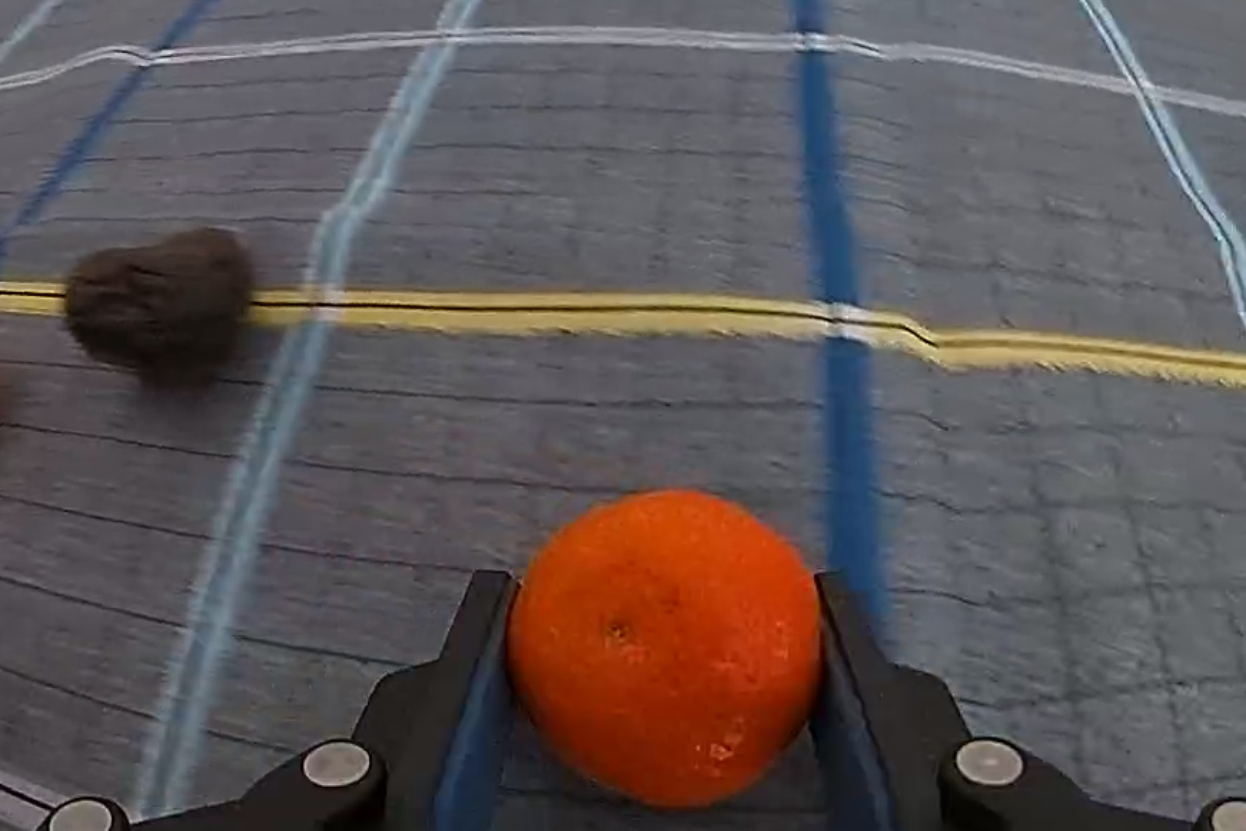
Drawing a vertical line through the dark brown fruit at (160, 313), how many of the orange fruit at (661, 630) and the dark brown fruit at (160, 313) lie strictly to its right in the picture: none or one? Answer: One.
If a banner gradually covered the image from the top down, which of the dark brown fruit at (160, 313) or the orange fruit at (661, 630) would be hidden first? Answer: The dark brown fruit.
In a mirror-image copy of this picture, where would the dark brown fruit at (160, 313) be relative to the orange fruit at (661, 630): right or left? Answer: Right.
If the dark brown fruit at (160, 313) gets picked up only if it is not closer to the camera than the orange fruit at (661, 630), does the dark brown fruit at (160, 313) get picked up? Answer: Yes.
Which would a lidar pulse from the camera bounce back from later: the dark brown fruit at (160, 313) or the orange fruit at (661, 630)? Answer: The dark brown fruit.
